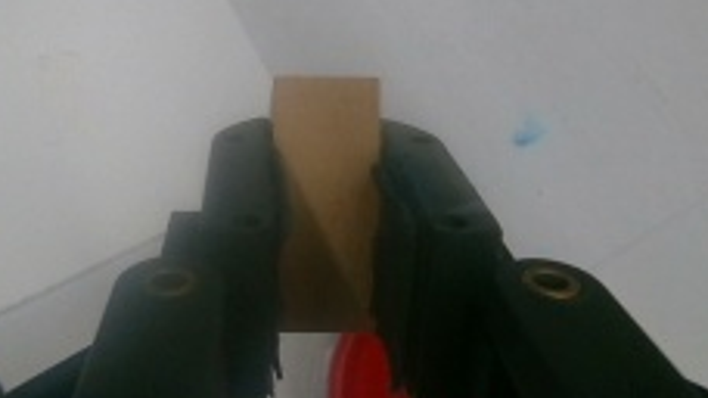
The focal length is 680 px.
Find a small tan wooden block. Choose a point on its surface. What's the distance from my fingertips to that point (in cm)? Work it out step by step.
Where the fingertips would meet: at (319, 197), depth ≈ 11.2 cm
Small tan wooden block: at (324, 150), depth ≈ 9.7 cm
Ahead = object depth − fingertip depth = 9.7 − 11.2 = -1.5 cm
Right of the fingertips ≈ 0.0 cm
Down from the fingertips ≈ -0.8 cm
Total distance = √(ahead² + right² + down²) = √((-1.5)² + 0.0² + (-0.8)²) = 1.7 cm
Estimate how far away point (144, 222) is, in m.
0.20
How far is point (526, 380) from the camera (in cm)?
6.3
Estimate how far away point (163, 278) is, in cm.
7.4
